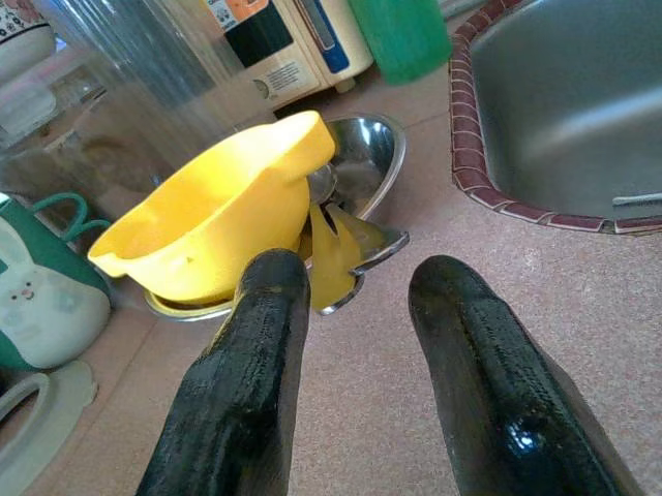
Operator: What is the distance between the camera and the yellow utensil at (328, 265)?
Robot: About 16.7 cm.
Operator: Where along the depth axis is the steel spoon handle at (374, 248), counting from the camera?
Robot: About 16.3 cm.
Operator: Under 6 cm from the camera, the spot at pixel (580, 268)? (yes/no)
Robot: No.
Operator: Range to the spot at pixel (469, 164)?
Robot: About 21.1 cm.
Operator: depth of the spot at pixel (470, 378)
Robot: About 6.5 cm.
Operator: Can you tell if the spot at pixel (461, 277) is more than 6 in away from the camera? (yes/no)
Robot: No.
